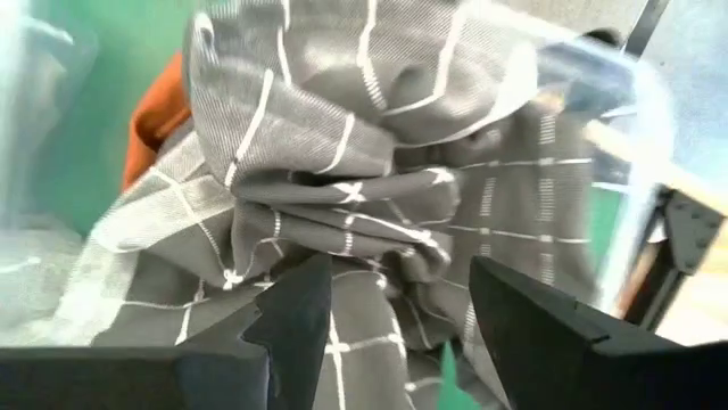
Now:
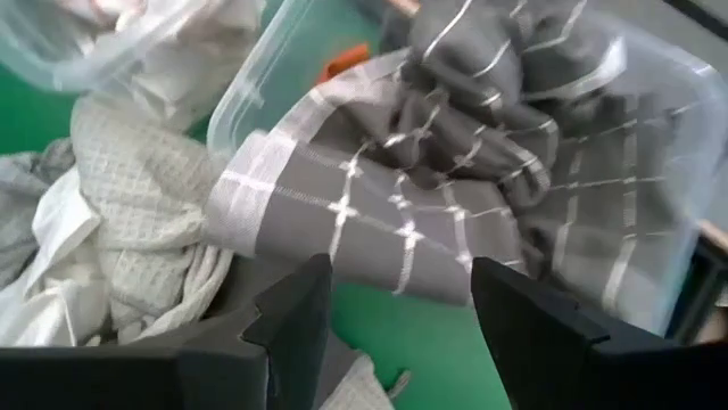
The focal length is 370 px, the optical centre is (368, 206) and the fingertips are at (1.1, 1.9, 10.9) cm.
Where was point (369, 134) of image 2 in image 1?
[197, 281]
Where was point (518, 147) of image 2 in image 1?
[403, 228]
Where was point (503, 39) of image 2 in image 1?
[343, 114]
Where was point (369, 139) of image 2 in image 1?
[198, 284]
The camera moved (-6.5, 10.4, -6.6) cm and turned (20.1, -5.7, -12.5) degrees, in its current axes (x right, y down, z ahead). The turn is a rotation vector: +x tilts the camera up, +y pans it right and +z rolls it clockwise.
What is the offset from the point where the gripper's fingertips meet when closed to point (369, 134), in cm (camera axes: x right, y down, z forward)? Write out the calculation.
In image 1: (197, 281)
Lens distortion: small
Corrected for the turn = (197, 281) rotated by (-20.1, 5.7, 12.5) degrees = (194, 384)
Disparity in y = 384 - 134 = 250 px
Pixels from centre = 384 - 206 = 178 px
Depth = (focal length × move down - pixels from centre × move ahead) / disparity = (370 × 10.4 - 178 × (-6.6)) / 250 = (3848 - (-1174.8)) / 250 = 5022.8 / 250 = 20.1 cm
Right of the camera = (x - centre x) × depth / focal length = (369 - 368) × 20.1 / 370 = 0.1 cm
Down from the camera = (y - centre y) × depth / focal length = (134 - 206) × 20.1 / 370 = -3.9 cm
Offset = (right, down, depth) - fingertips = (0.1, -3.9, 20.1) - (1.1, 1.9, 10.9) = (-1.0, -5.8, 9.2) cm
If I closed now, would that point be between the fingertips? no
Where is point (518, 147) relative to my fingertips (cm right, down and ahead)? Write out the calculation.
In image 1: (403, 228)
Lens distortion: small
Corrected for the turn = (403, 228) rotated by (-20.1, 5.7, 12.5) degrees = (424, 380)
Disparity in y = 380 - 147 = 233 px
Pixels from centre = 380 - 206 = 174 px
Depth = (focal length × move down - pixels from centre × move ahead) / disparity = (370 × 10.4 - 174 × (-6.6)) / 233 = (3848 - (-1148.4)) / 233 = 4996.4 / 233 = 21.4 cm
Right of the camera = (x - centre x) × depth / focal length = (518 - 368) × 21.4 / 370 = 8.7 cm
Down from the camera = (y - centre y) × depth / focal length = (147 - 206) × 21.4 / 370 = -3.4 cm
Offset = (right, down, depth) - fingertips = (8.7, -3.4, 21.4) - (1.1, 1.9, 10.9) = (7.6, -5.3, 10.5) cm
If I closed now, would that point be between the fingertips? no
